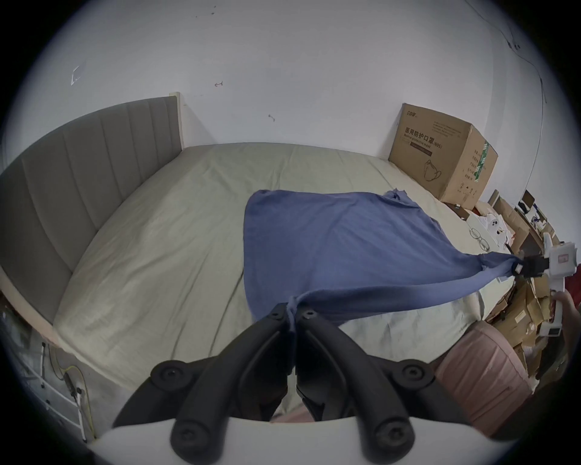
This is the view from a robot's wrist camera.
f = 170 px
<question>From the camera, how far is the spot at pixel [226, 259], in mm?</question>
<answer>311 millimetres.</answer>
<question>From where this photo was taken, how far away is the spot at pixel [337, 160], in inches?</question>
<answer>33 inches.</answer>
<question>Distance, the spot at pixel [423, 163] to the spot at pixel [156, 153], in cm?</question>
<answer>150 centimetres.</answer>
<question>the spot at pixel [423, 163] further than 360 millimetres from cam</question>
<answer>Yes.</answer>
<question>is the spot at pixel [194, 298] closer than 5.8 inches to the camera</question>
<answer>No.</answer>
